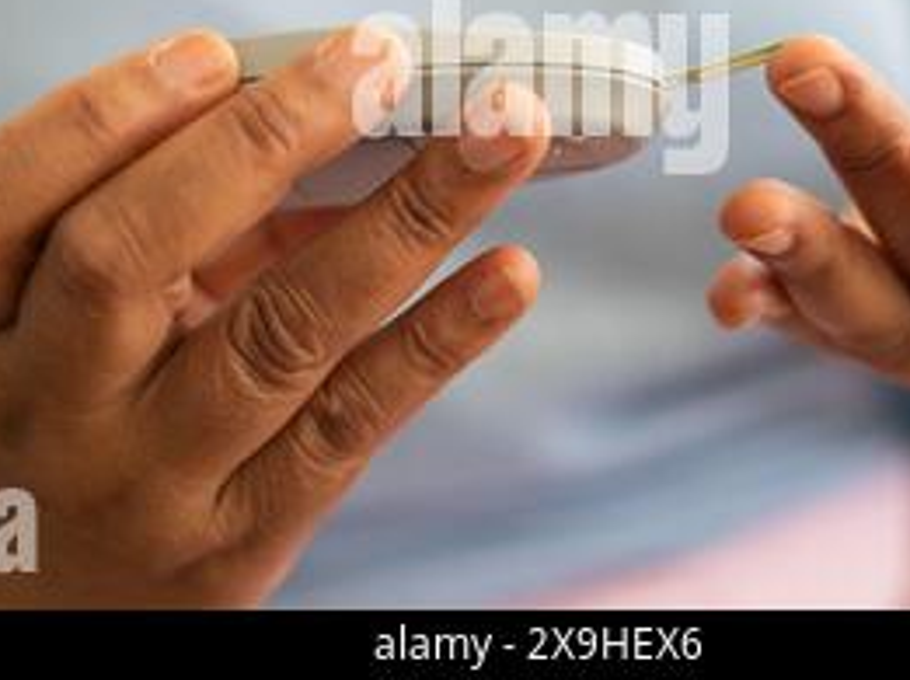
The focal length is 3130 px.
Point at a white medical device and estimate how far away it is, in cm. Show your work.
Location: (444, 78)
Edges: (242, 78), (772, 50)
Apparent size = sqrt((772 - 242)^2 + (78 - 50)^2) = 531 px
Actual size ≈ 10.5 cm
Depth = focal length * actual size / apparent size = 3130 * 10.5 / 531 = 61.9 cm
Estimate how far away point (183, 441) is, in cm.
66.1
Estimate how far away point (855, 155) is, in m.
0.65
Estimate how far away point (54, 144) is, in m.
0.62
